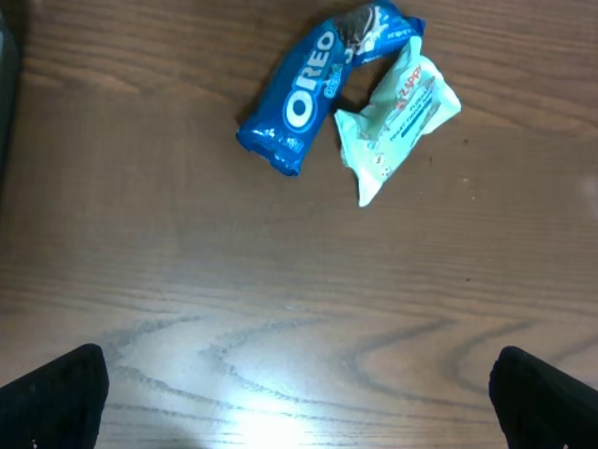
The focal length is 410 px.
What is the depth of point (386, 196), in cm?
35.9
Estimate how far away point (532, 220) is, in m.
0.378
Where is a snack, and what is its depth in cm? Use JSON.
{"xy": [414, 101], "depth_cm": 31.4}
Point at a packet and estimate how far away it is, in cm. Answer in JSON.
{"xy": [370, 31], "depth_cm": 31.5}
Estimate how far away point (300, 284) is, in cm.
34.9
